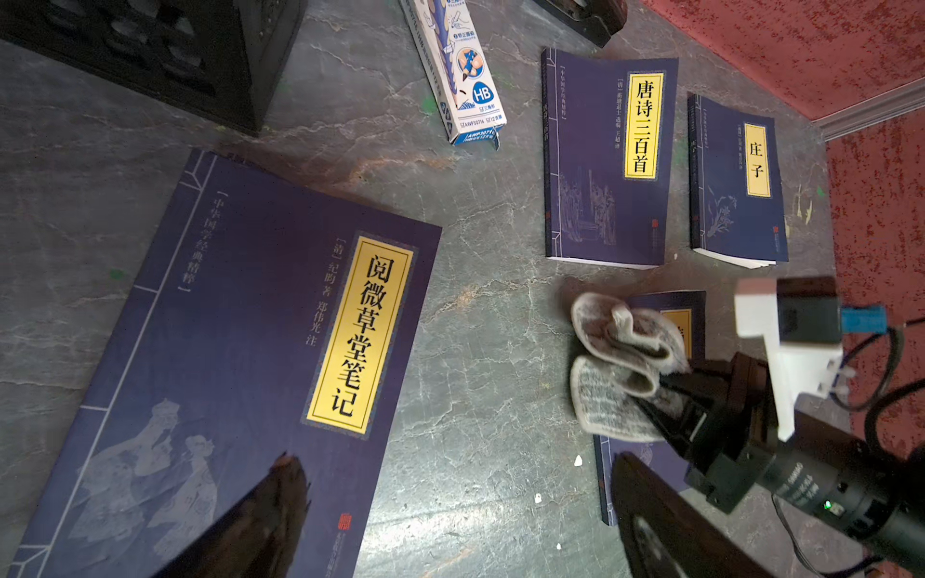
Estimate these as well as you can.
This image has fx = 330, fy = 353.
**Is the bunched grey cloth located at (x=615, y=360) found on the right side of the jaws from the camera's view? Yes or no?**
yes

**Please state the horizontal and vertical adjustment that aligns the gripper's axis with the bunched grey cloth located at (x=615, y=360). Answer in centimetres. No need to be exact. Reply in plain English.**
Go 13 centimetres right and 8 centimetres down.

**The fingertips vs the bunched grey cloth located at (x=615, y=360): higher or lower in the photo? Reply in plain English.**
The fingertips are lower in the photo.

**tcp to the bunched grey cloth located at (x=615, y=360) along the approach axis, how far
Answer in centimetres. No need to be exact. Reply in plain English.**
15 centimetres forward.

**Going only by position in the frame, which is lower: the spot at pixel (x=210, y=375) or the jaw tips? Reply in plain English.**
The jaw tips are lower in the frame.

